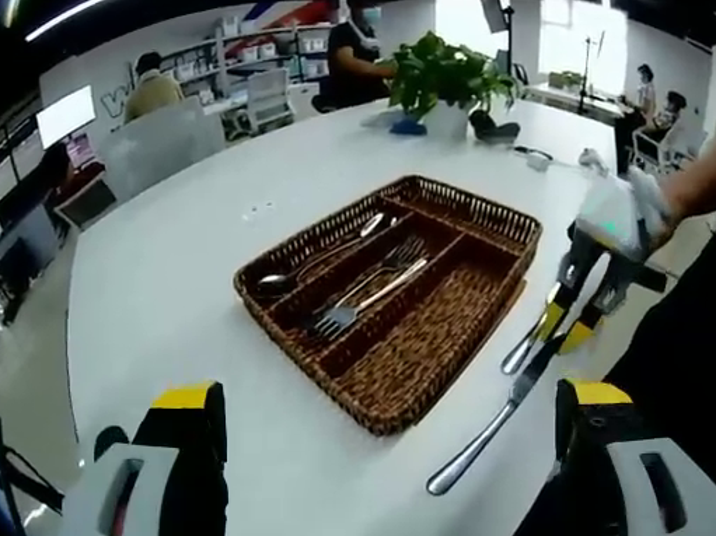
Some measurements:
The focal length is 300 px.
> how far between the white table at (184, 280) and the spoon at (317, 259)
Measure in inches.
The distance is about 9.0 in.
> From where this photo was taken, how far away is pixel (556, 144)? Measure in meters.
Depth: 0.782 m.
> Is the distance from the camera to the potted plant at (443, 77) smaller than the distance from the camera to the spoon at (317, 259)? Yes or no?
No.
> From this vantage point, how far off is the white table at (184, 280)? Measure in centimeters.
41.9 cm from the camera.
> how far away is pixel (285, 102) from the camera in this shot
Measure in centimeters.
I'd say 244.5 cm.
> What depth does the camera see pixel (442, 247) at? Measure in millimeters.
Looks like 397 mm.
